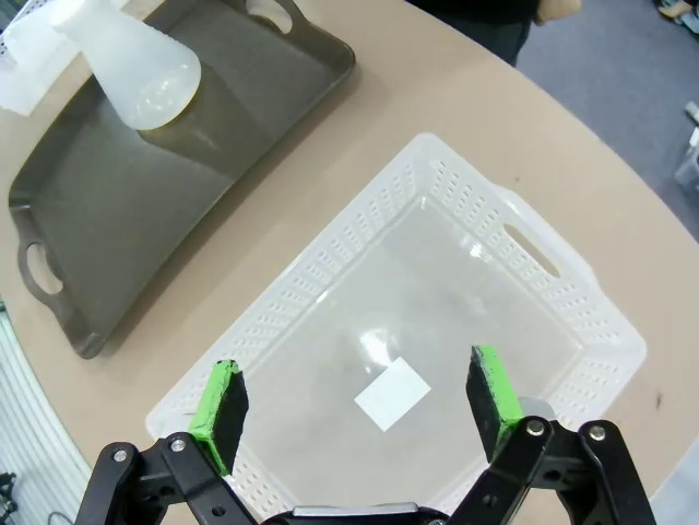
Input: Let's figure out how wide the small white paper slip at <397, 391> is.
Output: 3.6 centimetres.
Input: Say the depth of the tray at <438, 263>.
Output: 30.8 centimetres.
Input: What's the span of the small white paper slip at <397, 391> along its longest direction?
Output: 5.2 centimetres.
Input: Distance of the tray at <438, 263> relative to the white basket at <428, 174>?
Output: 7.0 centimetres.
